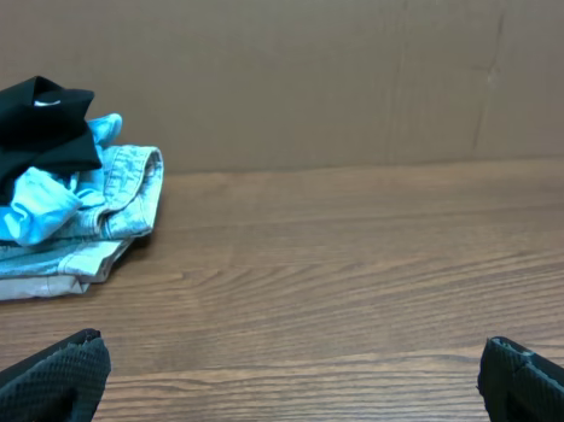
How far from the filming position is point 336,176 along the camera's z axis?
0.60m

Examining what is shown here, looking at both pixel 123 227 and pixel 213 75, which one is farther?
pixel 213 75

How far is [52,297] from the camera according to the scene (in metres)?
0.37

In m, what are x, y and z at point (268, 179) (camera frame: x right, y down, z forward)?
(-0.020, -0.048, 0.597)

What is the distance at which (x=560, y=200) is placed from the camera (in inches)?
20.01

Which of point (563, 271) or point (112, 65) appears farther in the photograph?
point (112, 65)

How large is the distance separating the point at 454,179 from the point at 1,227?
1.812ft

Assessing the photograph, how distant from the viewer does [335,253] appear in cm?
42.2

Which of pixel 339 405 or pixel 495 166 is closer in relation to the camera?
pixel 339 405

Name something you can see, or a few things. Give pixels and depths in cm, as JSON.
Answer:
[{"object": "brown cardboard wall", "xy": [391, 80], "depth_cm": 57.0}]

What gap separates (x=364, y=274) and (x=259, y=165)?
0.30 meters

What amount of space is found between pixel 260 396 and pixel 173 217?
0.28 meters

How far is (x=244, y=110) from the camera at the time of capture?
584 mm

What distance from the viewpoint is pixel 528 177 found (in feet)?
1.87

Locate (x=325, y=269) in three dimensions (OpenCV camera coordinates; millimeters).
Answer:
(44, 59, 397)

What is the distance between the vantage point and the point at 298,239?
1.473 ft

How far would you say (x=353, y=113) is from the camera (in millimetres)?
591

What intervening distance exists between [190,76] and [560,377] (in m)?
0.57
